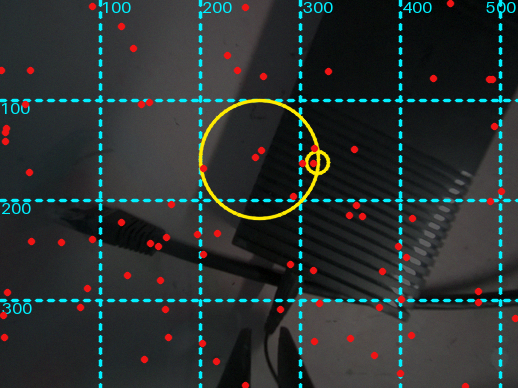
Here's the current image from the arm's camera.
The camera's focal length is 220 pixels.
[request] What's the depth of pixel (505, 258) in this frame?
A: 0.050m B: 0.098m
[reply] B
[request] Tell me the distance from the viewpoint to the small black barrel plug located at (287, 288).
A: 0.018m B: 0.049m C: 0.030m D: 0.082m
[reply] D
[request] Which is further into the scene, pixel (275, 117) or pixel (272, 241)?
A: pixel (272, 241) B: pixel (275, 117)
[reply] B
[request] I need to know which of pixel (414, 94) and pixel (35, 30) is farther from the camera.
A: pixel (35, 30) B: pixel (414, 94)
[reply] A
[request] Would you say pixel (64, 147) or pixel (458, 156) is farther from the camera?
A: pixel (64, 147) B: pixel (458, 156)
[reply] A
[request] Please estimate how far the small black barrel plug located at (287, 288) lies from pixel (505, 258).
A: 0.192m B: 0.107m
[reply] B
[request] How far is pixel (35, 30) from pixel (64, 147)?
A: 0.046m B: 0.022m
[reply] A
